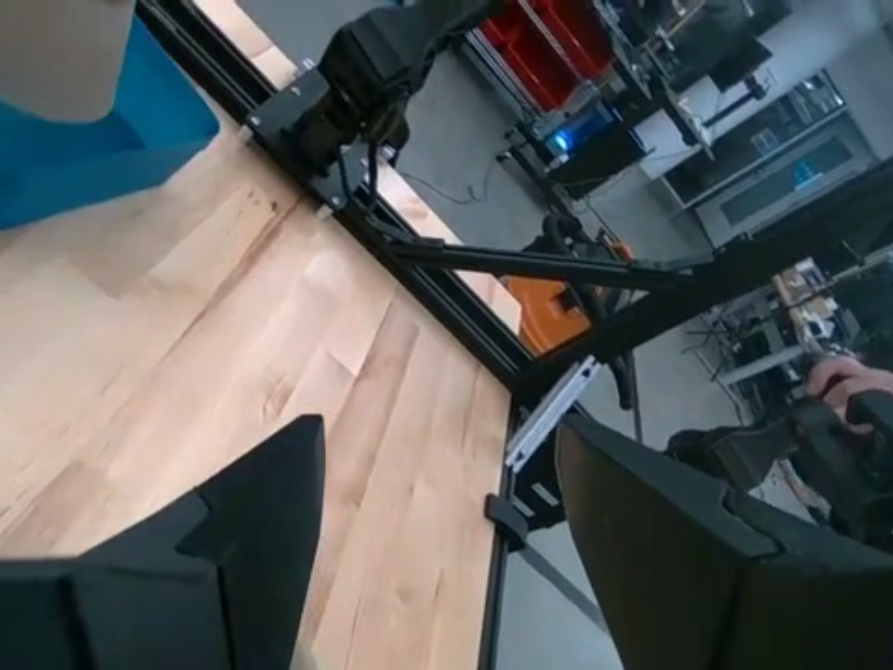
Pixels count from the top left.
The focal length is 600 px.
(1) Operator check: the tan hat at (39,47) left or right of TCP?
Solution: Hmm, left.
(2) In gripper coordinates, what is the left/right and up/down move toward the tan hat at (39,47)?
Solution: You'd move 21.3 centimetres left and 9.7 centimetres up.
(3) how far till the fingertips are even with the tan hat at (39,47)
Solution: 28.4 centimetres in the pointing direction.
